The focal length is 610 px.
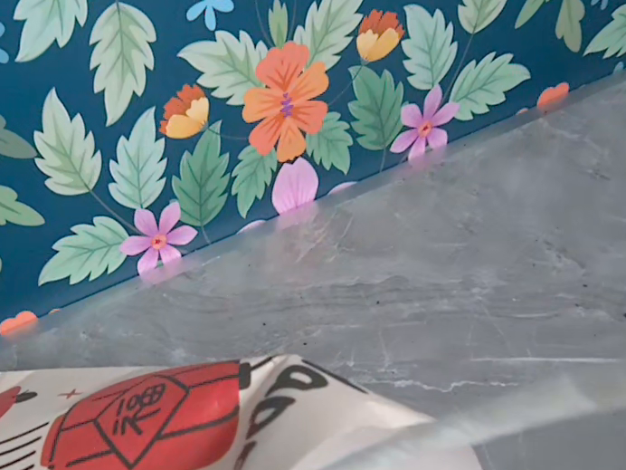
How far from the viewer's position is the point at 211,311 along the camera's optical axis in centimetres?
43.0

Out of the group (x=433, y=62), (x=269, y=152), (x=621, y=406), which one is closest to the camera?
(x=621, y=406)

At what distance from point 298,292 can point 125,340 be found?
5.02 inches

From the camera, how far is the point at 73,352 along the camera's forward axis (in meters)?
0.407

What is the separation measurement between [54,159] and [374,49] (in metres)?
0.253

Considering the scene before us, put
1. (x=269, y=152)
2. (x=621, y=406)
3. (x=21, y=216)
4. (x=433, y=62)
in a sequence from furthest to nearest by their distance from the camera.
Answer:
(x=433, y=62) > (x=269, y=152) > (x=21, y=216) > (x=621, y=406)

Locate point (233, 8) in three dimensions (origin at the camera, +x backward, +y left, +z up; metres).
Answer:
(-0.437, 0.058, 0.139)

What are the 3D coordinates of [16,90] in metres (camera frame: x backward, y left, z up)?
(-0.383, 0.193, 0.088)

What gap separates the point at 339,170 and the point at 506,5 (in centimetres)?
16.8

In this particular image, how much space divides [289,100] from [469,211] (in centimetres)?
15.4

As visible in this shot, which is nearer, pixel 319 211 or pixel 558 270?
pixel 558 270

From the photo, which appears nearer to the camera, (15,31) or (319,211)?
(15,31)

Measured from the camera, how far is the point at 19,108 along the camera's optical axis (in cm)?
38.9

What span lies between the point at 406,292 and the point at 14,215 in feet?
0.921

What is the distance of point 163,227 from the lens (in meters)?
0.481

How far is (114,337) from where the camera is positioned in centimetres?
41.5

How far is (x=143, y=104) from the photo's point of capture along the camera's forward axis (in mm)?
431

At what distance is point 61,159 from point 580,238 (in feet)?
1.174

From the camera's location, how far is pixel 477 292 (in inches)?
16.88

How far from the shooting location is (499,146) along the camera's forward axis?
54.9 cm

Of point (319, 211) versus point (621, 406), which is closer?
point (621, 406)

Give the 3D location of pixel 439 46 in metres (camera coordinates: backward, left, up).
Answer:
(-0.538, -0.090, 0.132)

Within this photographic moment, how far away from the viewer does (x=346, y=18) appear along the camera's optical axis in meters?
0.485
